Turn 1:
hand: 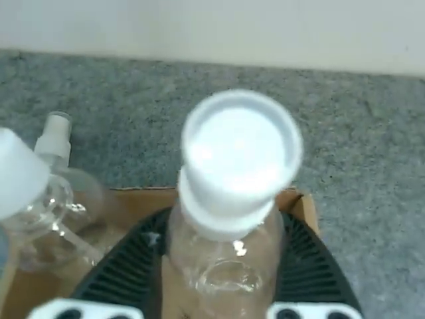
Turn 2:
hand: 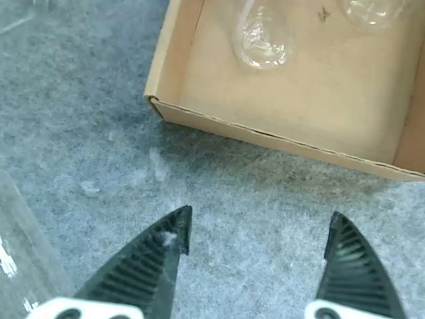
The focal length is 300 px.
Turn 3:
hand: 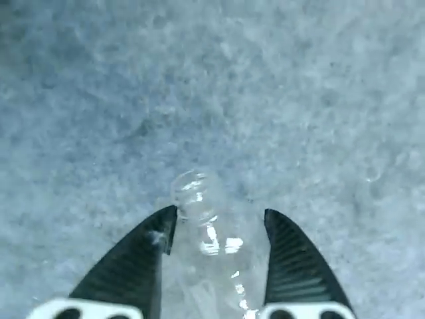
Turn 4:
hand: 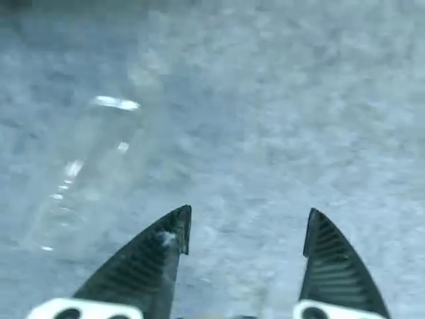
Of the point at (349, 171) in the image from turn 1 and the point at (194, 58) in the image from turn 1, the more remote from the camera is the point at (194, 58) in the image from turn 1.
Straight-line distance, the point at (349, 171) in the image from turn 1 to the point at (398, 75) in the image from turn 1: 10.5 cm.
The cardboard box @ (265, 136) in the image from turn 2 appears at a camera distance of 14.4 cm.
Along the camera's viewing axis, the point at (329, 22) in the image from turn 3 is 11.7 cm out.
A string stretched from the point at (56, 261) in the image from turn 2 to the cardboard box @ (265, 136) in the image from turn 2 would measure 14.0 cm.
